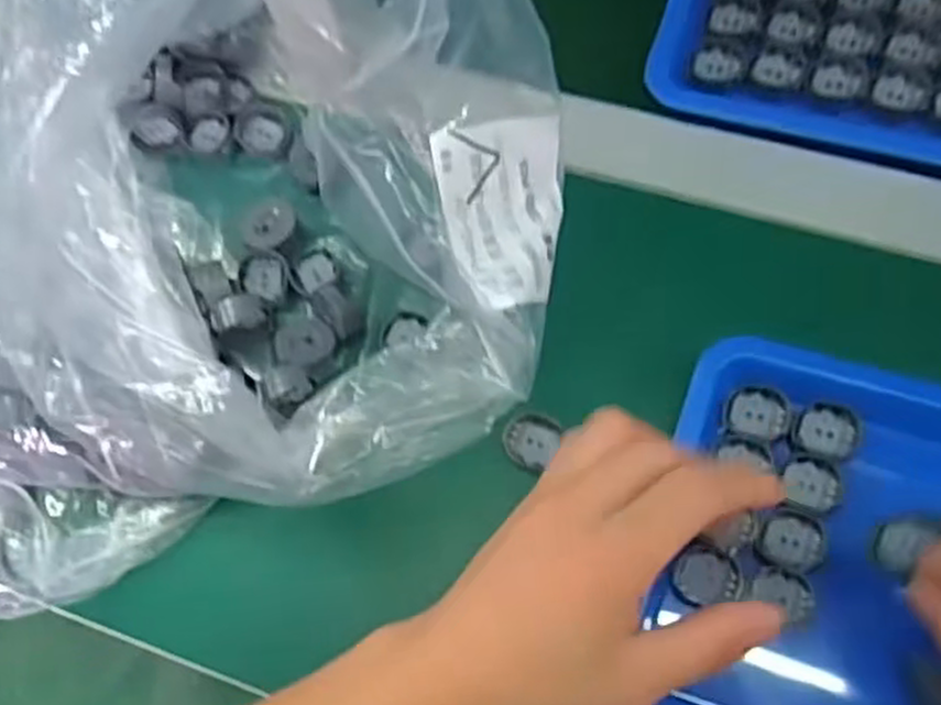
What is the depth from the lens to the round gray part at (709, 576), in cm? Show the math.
Opposite edges: (670, 576), (740, 577)
Physical size parallel to the image plane ≈ 3.1 cm
Apparent size = √((740 − 670)² + (577 − 576)²) = 70 px
Focal length ≈ 880 px
Distance from the camera = focal length × physical size / apparent size = 880 × 3.1 / 70 = 39.0 cm
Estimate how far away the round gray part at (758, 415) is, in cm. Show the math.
Opposite edges: (725, 416), (792, 416)
Physical size parallel to the image plane ≈ 3.1 cm
Apparent size = 792 − 725 = 67 px
Distance from the camera = focal length × physical size / apparent size = 880 × 3.1 / 67 = 40.7 cm
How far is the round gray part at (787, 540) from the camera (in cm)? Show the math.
Opposite edges: (756, 544), (826, 544)
Physical size parallel to the image plane ≈ 3.1 cm
Apparent size = 826 − 756 = 70 px
Distance from the camera = focal length × physical size / apparent size = 880 × 3.1 / 70 = 39.0 cm
